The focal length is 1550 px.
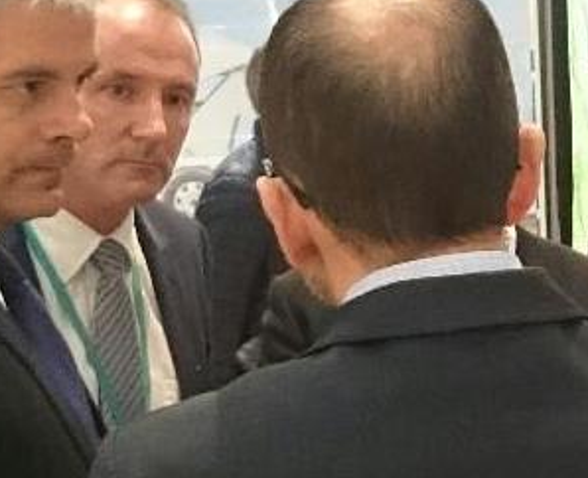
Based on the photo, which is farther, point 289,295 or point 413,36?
point 289,295

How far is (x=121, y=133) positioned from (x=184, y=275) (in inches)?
10.4

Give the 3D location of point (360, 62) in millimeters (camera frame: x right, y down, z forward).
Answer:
(40, -105, 930)

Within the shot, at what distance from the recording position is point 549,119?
16.8ft

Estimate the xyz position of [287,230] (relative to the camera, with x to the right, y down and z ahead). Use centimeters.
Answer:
(0, -1, 100)

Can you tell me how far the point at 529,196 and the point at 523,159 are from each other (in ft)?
0.21

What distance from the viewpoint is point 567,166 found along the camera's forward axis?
519 cm

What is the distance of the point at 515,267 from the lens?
0.96m

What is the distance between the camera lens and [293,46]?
3.14 ft

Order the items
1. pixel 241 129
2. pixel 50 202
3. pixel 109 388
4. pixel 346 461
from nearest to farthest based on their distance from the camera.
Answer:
pixel 346 461
pixel 50 202
pixel 109 388
pixel 241 129

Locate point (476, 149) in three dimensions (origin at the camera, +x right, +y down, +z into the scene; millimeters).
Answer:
(111, -54, 937)

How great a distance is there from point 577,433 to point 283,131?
260 mm

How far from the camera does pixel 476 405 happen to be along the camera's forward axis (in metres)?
0.91

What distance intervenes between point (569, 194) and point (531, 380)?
4351 millimetres

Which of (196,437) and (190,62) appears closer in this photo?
(196,437)

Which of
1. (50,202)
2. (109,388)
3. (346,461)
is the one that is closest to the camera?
(346,461)

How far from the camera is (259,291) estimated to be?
2.92 metres

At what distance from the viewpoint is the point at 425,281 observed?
0.93 meters

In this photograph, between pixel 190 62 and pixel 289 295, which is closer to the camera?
pixel 289 295

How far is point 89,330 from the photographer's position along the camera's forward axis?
190 cm

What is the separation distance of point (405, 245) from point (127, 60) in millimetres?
1147

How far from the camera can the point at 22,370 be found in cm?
129

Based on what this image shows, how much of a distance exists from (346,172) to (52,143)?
49 centimetres
